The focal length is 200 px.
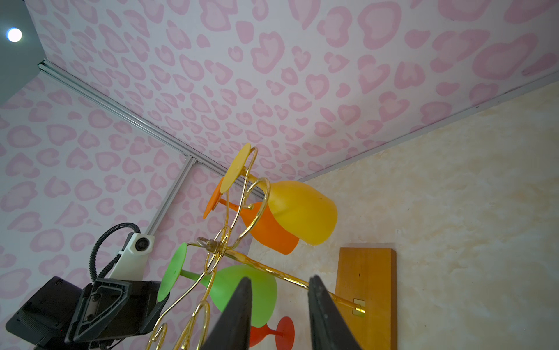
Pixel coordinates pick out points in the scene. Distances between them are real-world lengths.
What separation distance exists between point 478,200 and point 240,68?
54.8 centimetres

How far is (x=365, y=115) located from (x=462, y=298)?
38.2cm

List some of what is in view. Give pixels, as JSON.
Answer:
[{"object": "green wine glass", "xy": [263, 288]}]

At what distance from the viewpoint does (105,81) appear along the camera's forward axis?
2.281 feet

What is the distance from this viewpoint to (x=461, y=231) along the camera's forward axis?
315 mm

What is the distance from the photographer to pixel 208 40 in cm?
47.1

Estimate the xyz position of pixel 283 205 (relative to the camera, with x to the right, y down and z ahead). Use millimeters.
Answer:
(9, 40, 284)

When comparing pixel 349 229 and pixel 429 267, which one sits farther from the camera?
pixel 349 229

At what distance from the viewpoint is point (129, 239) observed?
1.084 feet

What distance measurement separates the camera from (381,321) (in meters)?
0.328

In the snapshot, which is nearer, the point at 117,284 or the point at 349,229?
the point at 117,284

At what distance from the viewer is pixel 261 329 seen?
0.450 meters

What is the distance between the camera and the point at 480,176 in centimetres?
32.8

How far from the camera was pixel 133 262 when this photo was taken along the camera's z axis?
1.031 ft

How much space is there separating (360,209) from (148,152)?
83.1 centimetres

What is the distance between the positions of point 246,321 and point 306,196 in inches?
8.72

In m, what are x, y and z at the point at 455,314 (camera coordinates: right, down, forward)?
(0.254, 0.185, 0.278)

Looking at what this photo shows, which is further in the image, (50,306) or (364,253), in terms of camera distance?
(364,253)
